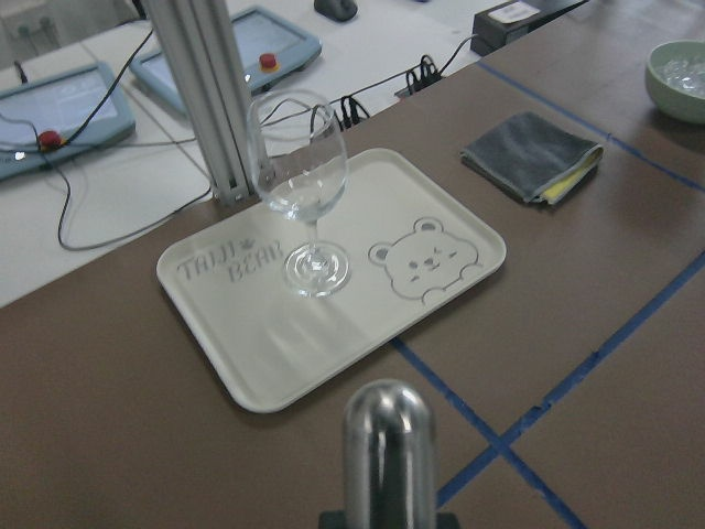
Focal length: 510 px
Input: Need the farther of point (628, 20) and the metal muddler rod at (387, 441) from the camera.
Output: Point (628, 20)
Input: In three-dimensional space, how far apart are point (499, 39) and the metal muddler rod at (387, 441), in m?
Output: 0.890 m
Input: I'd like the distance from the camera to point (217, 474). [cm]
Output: 40.6 cm
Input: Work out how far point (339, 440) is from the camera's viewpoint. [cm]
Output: 41.9 cm
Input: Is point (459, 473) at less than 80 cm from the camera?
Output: Yes
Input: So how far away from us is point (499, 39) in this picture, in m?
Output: 0.866 m
